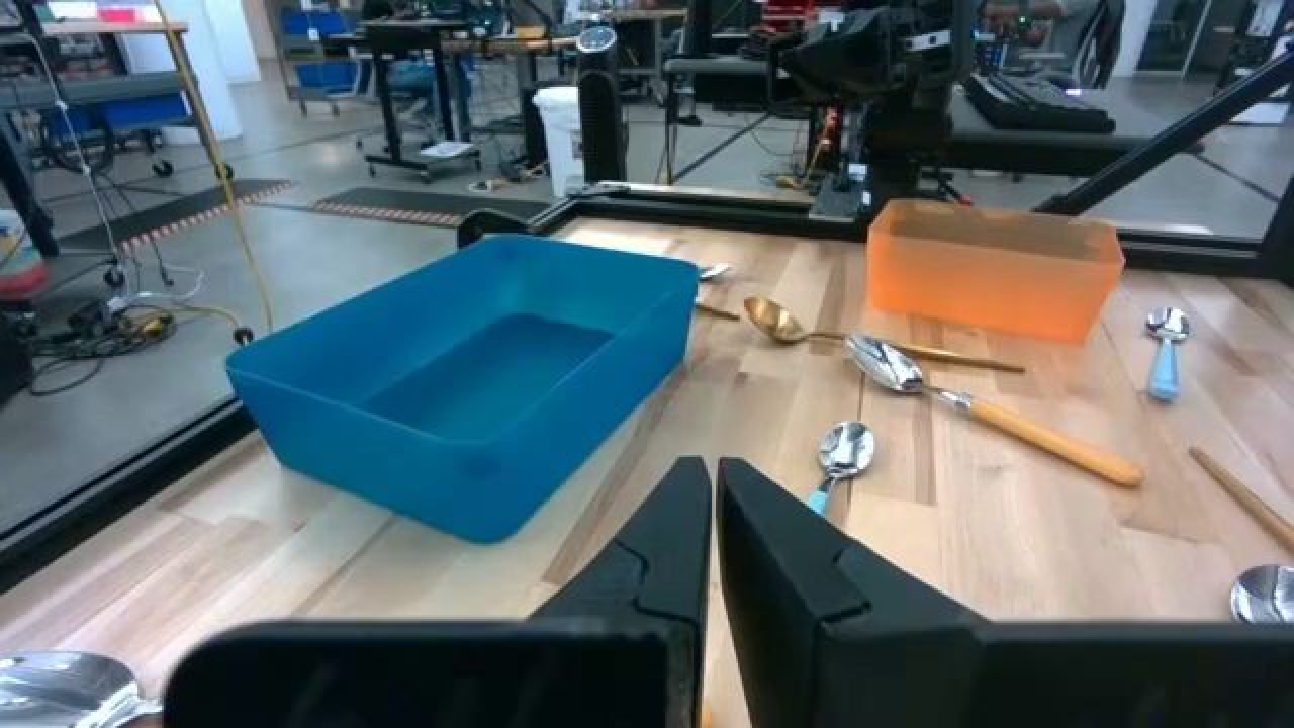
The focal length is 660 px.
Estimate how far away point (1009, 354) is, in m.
0.488
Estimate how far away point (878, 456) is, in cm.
38.3
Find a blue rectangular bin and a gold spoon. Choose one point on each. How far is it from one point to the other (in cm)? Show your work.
Blue rectangular bin: at (441, 393), depth ≈ 44.9 cm
Gold spoon: at (775, 322), depth ≈ 51.0 cm
Offset in the image plane ≈ 24.6 cm
Depth offset = 51.0 - 44.9 = 6.1 cm
Straight-line distance = √(offset in the image plane² + depth offset²) = √(24.6² + 6.1²) = 25.3 cm
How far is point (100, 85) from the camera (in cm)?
318.2
